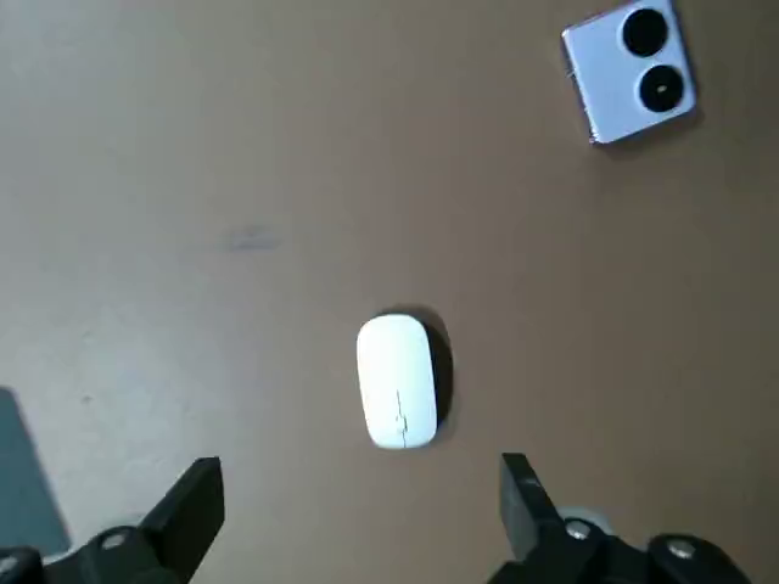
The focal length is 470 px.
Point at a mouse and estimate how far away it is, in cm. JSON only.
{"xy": [396, 376], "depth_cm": 36.9}
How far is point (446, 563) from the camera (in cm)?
41.8
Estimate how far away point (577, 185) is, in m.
0.359
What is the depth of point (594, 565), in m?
0.087
